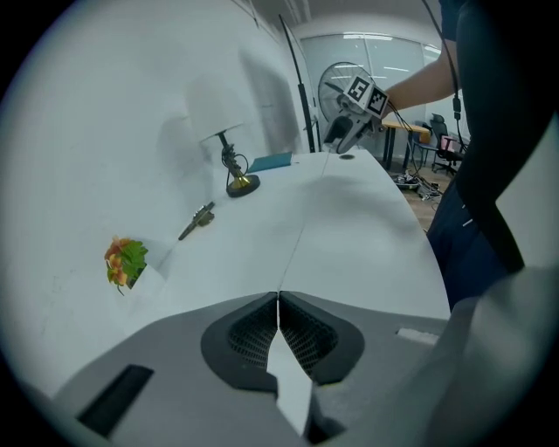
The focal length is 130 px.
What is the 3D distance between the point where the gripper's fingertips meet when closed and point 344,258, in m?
0.140

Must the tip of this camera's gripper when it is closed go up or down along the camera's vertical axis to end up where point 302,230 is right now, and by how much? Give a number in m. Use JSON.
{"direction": "up", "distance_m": 0.038}

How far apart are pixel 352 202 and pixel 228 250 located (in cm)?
31.7

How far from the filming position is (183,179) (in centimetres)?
35.4

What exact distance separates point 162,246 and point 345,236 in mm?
463

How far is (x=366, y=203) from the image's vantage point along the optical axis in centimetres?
28.3

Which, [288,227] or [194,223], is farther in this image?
[194,223]

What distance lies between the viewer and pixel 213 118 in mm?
271

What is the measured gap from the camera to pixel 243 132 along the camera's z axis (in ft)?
2.035

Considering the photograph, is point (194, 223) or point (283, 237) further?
point (194, 223)

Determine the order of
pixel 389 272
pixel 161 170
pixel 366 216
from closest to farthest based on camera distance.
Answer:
1. pixel 389 272
2. pixel 366 216
3. pixel 161 170

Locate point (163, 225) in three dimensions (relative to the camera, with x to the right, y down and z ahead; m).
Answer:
(-0.327, 0.005, 0.303)

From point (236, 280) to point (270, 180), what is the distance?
38.5cm

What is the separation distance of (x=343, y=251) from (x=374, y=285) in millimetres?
77

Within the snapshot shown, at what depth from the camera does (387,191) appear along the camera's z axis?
11.62 inches

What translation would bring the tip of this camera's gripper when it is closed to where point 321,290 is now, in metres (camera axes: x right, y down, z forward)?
(0.056, 0.046, 0.069)

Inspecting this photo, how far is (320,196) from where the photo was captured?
34.1 cm

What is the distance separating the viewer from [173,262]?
29.0 cm

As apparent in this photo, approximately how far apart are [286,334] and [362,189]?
37.9 centimetres

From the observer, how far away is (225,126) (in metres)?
0.291

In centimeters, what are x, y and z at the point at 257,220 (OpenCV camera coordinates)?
(-5.6, -0.8, 33.2)

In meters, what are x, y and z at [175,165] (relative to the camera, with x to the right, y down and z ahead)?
(-0.317, -0.178, 0.320)

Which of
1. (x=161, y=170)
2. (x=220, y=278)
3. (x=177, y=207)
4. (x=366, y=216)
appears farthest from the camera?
(x=177, y=207)

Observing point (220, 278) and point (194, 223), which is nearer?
point (220, 278)

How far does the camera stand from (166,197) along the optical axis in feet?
1.009

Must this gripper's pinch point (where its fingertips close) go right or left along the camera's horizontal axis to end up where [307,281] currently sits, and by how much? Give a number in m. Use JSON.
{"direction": "right", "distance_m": 0.037}

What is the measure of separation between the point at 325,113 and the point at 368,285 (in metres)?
1.497
